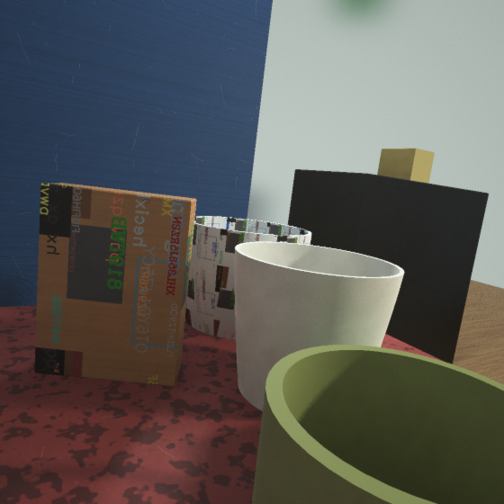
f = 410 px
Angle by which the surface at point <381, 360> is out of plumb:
1 deg
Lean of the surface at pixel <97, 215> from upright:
0 deg
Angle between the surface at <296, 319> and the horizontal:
83 deg
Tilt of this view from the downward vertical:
80 deg
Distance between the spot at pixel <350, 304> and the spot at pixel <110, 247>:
16 cm
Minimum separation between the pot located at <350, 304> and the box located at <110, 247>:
3 cm
